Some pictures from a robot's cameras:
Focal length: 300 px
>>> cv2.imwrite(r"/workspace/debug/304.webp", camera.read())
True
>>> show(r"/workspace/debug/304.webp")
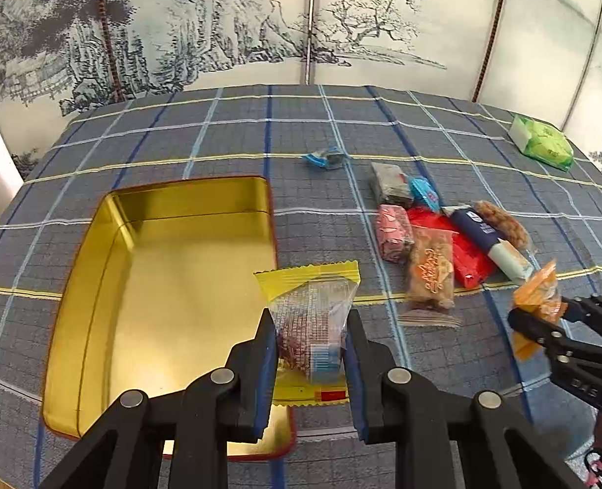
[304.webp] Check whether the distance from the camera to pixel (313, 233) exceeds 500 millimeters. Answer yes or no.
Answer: no
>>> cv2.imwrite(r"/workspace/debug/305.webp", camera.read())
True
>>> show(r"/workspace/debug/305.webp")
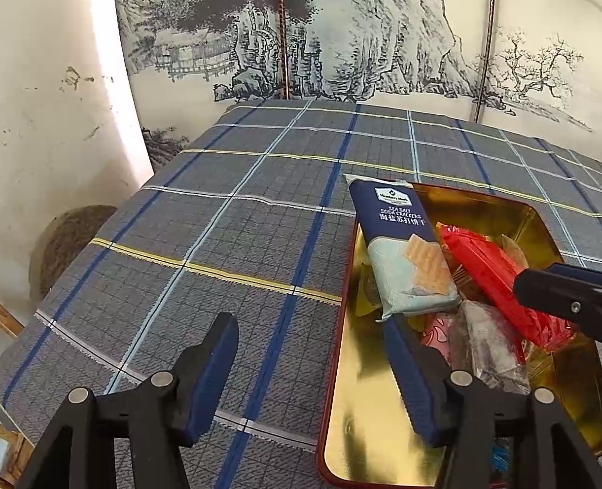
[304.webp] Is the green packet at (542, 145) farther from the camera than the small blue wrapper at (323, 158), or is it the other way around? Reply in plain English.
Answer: The green packet, it's more distant.
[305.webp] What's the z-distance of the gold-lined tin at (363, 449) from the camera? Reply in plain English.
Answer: Estimated at 145 millimeters.
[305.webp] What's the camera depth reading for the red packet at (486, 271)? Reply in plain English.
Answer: Roughly 158 millimeters from the viewpoint.
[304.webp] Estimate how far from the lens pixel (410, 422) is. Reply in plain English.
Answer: Depth: 60 millimeters.
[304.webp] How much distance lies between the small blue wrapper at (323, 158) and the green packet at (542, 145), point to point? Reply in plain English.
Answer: About 453 millimeters, straight-line.
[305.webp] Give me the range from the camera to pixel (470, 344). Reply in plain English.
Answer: Somewhere near 129 millimeters.
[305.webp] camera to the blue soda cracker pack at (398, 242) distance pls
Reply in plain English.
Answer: Around 189 millimeters.
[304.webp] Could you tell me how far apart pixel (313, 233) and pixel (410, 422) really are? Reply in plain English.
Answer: Roughly 248 millimeters.
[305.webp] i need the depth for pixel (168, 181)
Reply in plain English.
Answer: About 372 millimeters.
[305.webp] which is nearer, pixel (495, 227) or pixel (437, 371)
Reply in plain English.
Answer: Closer: pixel (437, 371)
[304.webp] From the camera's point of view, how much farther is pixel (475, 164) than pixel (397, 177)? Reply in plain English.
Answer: By about 79 millimeters.
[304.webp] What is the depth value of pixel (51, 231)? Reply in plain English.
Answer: Roughly 293 millimeters from the viewpoint.
